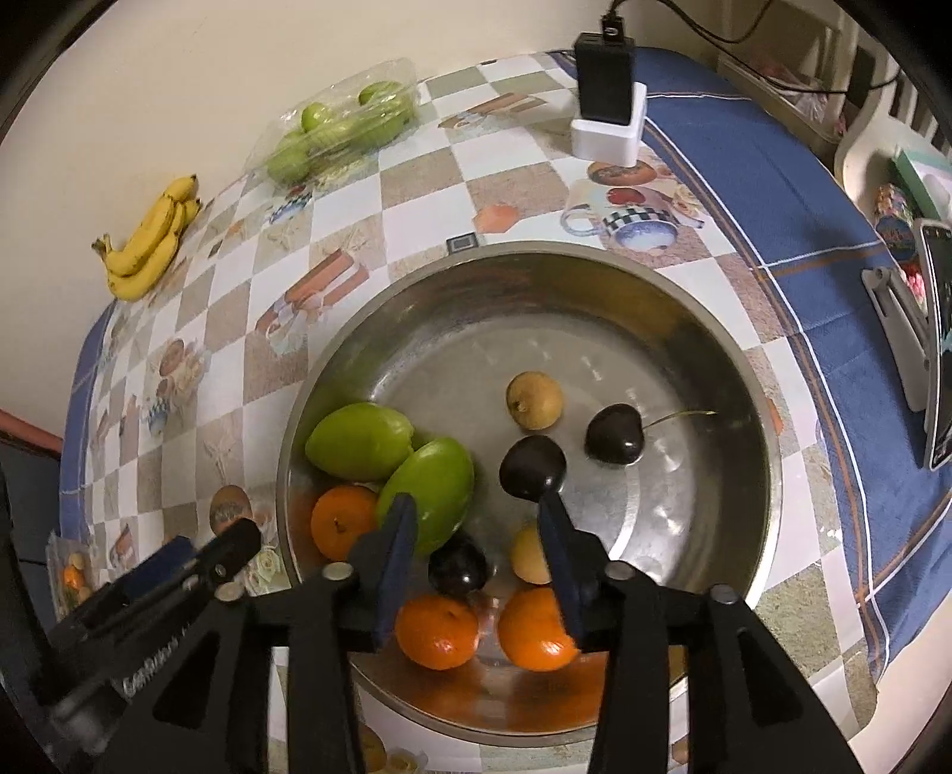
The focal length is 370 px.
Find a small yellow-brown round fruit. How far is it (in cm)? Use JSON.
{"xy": [534, 396], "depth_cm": 15.6}
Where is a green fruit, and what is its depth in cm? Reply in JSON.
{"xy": [362, 442], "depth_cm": 16.3}
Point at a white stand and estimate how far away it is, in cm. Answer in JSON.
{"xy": [596, 140], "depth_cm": 19.8}
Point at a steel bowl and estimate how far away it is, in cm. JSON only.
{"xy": [438, 348], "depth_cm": 19.7}
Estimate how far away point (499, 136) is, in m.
0.24
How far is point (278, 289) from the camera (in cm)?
25.2
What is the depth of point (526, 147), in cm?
23.4
